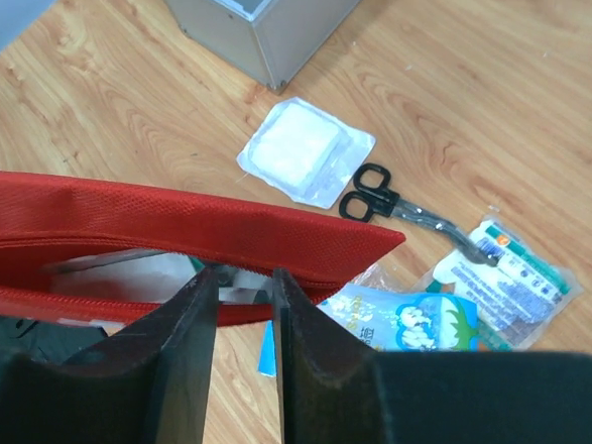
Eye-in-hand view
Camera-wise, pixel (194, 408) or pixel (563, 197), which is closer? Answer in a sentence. For pixel (194, 408) versus pixel (563, 197), closer to the camera is pixel (194, 408).
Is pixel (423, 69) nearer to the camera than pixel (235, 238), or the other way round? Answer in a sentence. Of pixel (235, 238) and pixel (423, 69), the one in front from the camera's view is pixel (235, 238).
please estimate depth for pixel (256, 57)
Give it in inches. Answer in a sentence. The depth of pixel (256, 57) is 16.1 inches.
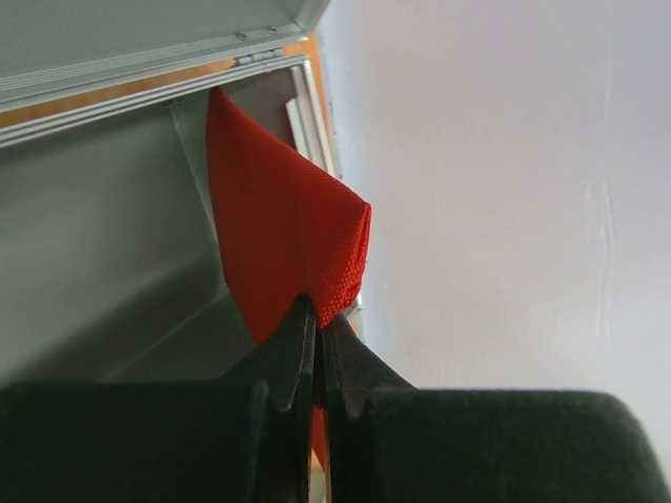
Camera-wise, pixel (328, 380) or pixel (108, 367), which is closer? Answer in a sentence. For pixel (328, 380) versus pixel (108, 367), closer to the camera is pixel (328, 380).
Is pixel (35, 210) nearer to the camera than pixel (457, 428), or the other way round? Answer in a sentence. Of pixel (457, 428) and pixel (35, 210), the one in front from the camera's view is pixel (457, 428).
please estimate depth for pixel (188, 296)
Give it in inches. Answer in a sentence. The depth of pixel (188, 296) is 12.6 inches.
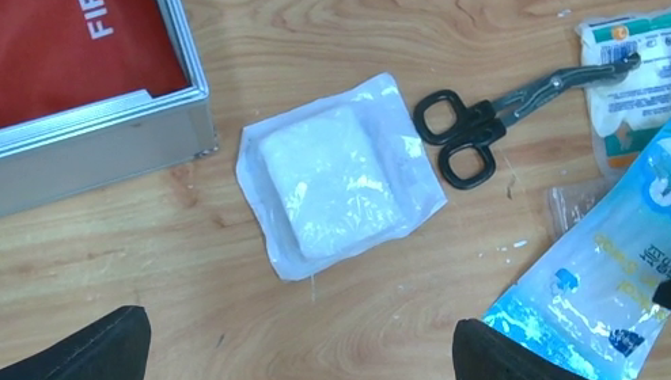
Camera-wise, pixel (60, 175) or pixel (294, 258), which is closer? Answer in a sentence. For pixel (60, 175) versus pixel (294, 258), closer to the camera is pixel (60, 175).
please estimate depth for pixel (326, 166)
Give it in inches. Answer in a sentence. The depth of pixel (326, 166) is 13.5 inches.
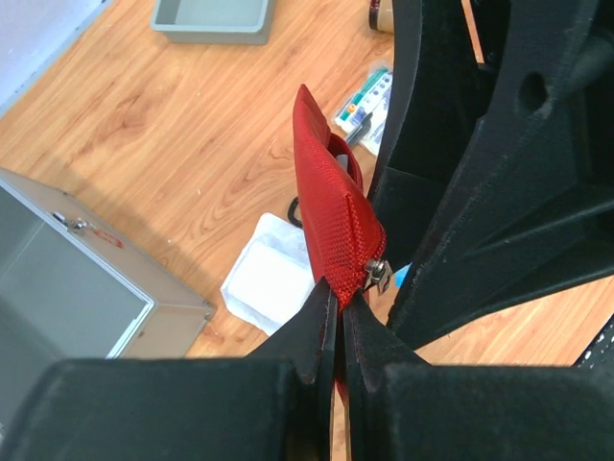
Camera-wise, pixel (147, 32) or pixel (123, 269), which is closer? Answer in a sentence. For pixel (147, 32) versus pixel (123, 269), closer to the camera is pixel (123, 269).
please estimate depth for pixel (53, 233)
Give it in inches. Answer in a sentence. The depth of pixel (53, 233) is 20.2 inches.
